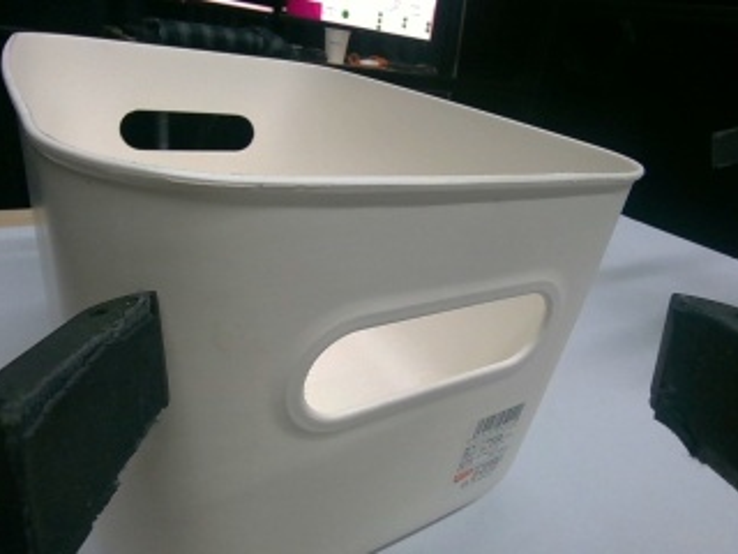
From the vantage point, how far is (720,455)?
73mm

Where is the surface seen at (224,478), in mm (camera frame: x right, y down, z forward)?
(-36, 51, 125)

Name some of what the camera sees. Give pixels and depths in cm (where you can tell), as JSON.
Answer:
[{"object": "small barcode sticker", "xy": [490, 444], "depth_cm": 19.9}, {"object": "lit screen", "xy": [360, 12]}]

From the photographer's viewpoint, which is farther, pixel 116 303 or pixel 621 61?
pixel 621 61

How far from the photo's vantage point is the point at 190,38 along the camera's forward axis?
1.257 metres

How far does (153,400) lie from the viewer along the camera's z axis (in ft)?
0.275

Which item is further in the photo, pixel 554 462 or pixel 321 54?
pixel 321 54

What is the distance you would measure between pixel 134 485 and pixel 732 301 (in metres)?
0.537

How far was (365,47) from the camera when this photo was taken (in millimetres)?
1443

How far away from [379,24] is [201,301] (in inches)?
55.80

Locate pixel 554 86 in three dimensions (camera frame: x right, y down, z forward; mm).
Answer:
(567, -582, 1530)

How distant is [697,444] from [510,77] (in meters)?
1.675

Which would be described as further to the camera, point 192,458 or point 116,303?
point 192,458

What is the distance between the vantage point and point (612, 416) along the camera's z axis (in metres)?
0.291

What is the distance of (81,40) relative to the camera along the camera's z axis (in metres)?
0.271

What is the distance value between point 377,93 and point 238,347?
230 millimetres

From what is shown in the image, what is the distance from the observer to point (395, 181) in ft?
0.343

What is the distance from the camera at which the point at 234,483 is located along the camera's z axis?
0.416 feet
